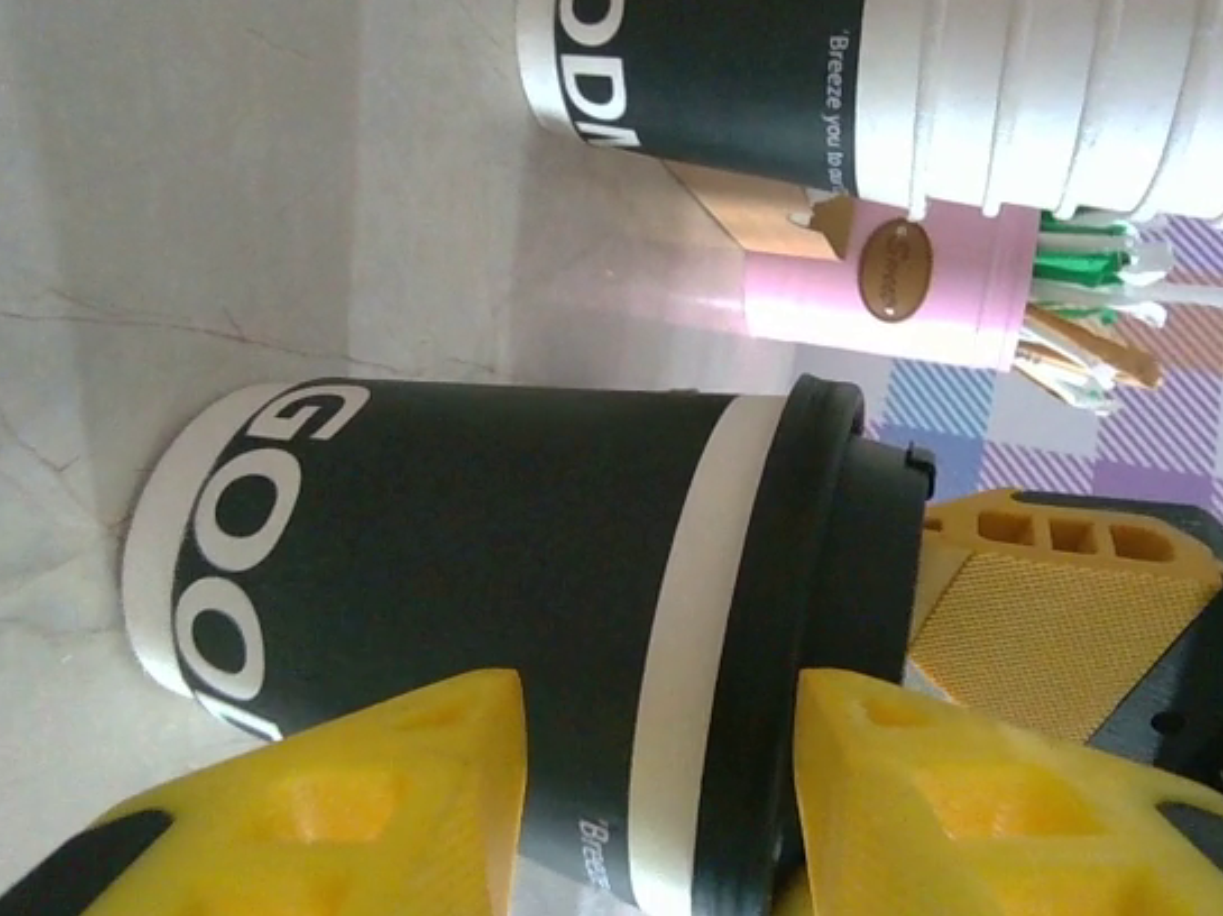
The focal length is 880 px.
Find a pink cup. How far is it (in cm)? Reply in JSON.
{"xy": [930, 290], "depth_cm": 48.9}
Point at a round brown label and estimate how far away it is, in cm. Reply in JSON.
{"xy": [896, 263], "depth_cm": 49.2}
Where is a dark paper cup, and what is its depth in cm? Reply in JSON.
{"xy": [346, 544], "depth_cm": 12.7}
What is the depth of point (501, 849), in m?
0.08
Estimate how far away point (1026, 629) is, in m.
0.17
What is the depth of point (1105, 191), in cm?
20.4
